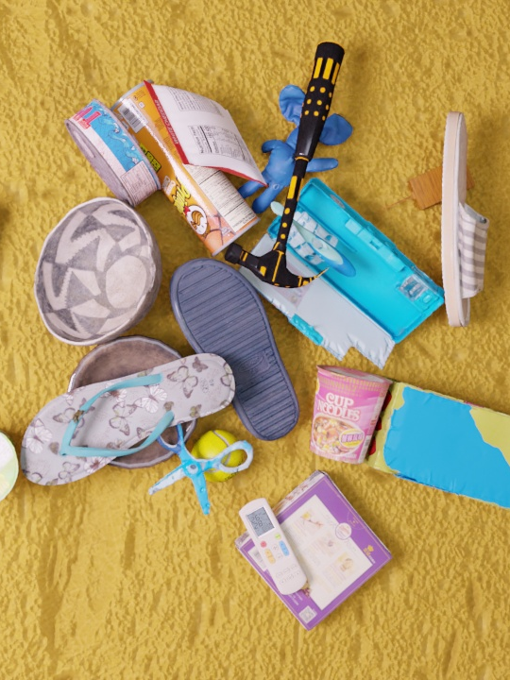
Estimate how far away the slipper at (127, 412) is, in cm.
99.9
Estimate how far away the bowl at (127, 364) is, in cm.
106.6
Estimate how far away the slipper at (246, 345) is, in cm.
108.5
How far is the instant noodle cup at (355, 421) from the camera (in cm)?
109.6
